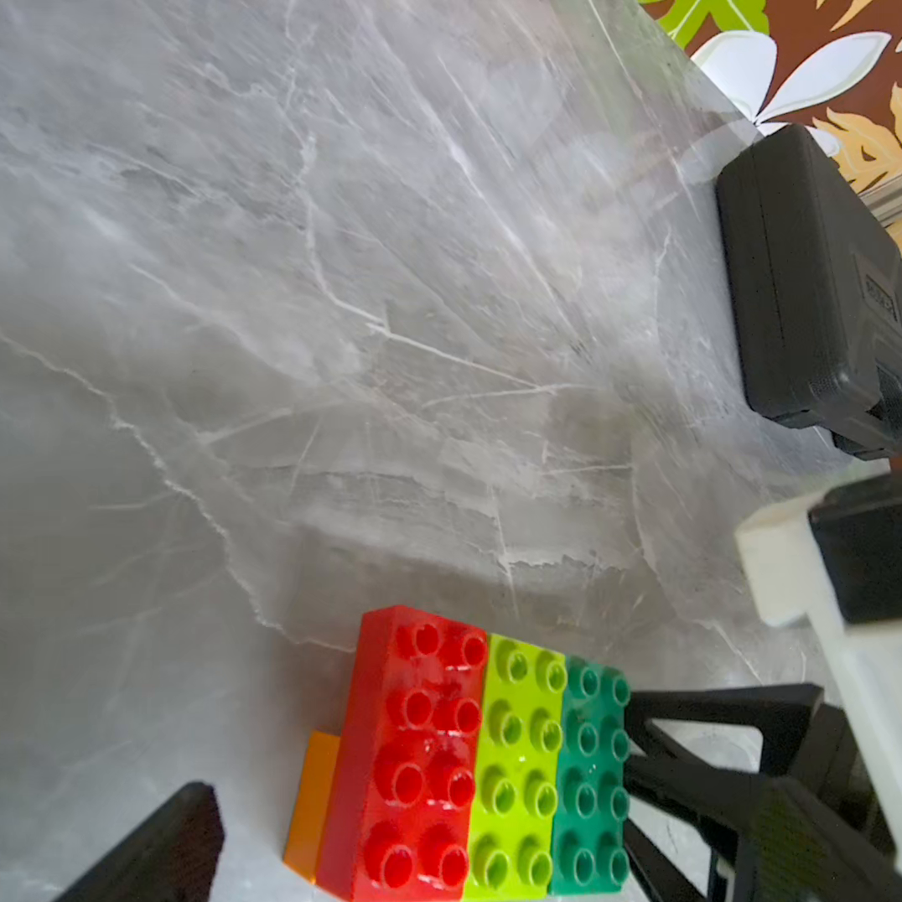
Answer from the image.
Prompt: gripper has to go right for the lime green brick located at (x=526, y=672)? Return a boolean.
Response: true

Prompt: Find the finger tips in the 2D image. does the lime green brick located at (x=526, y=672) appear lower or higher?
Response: In the 2D image, the lime green brick located at (x=526, y=672) appears higher than the finger tips.

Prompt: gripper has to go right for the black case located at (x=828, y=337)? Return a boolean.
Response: true

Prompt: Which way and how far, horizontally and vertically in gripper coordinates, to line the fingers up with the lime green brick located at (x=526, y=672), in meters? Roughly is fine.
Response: It's 0.01 m right and 0.03 m down in the gripper's frame.

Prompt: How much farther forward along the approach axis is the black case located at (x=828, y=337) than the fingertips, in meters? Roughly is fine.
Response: Roughly 0.30 m ahead of the tips.

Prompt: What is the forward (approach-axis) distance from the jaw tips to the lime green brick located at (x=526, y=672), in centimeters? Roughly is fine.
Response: Estimated 7 cm.

